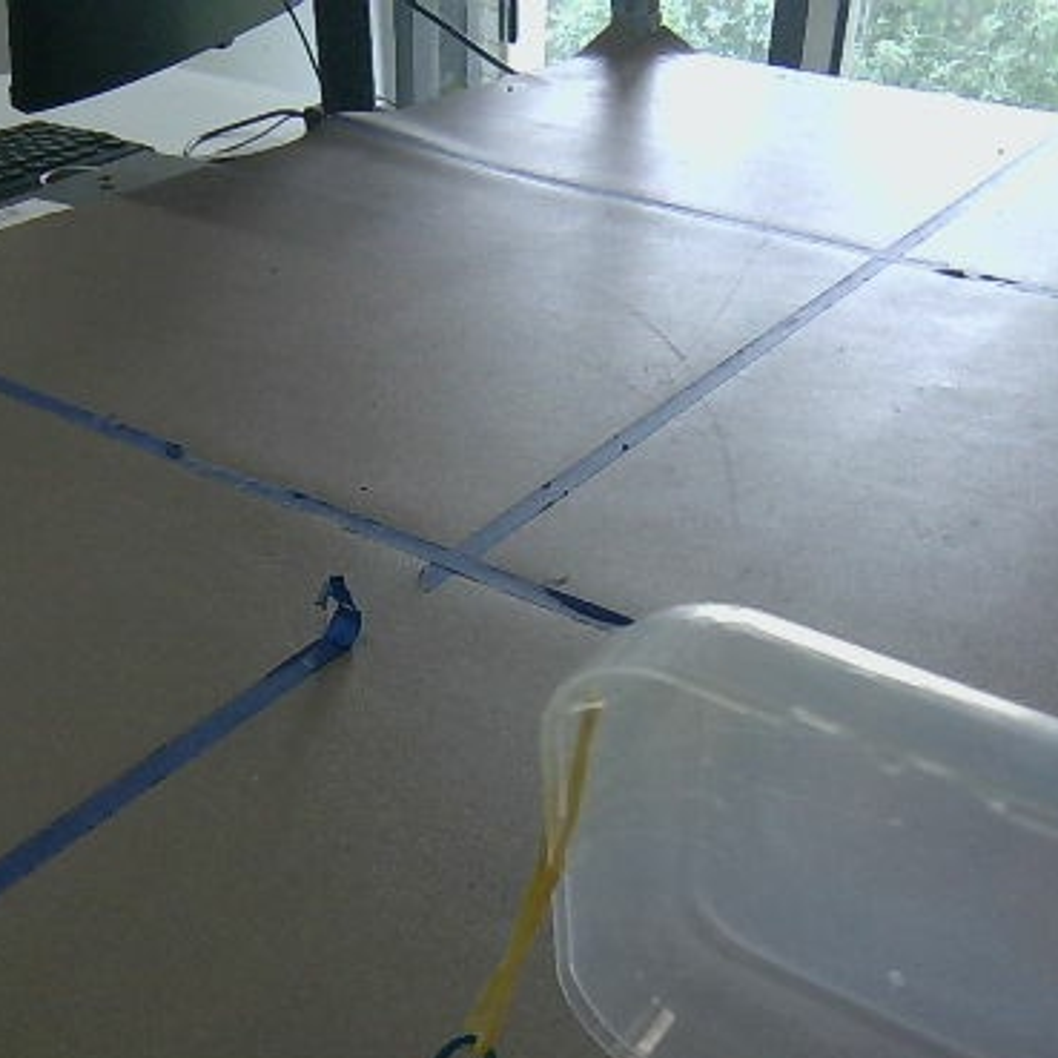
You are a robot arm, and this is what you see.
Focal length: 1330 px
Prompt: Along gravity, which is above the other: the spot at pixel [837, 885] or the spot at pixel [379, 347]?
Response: The spot at pixel [837, 885]

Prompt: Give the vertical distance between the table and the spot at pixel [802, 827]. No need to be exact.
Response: 6 centimeters

